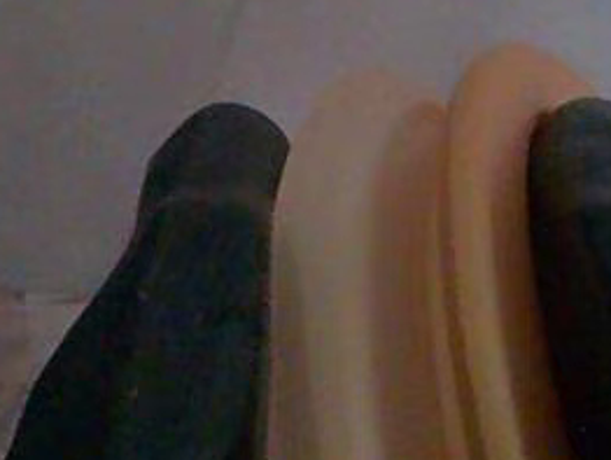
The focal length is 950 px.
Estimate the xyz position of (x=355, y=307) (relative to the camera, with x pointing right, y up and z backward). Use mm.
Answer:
(4, -6, -74)

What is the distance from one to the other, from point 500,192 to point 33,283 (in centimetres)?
68.7

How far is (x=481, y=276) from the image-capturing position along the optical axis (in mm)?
74

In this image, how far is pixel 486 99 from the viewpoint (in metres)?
0.09

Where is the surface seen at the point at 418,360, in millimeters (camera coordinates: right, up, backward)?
(9, -10, -73)

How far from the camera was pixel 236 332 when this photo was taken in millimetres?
65

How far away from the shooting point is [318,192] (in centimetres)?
8.2

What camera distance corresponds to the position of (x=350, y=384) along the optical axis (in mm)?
71

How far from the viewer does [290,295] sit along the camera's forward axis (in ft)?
0.25

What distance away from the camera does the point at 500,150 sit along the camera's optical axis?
86mm

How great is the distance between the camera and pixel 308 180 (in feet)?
0.27

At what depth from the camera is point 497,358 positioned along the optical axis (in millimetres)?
70

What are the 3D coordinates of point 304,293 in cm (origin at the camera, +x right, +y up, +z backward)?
(0.0, -0.5, -7.6)
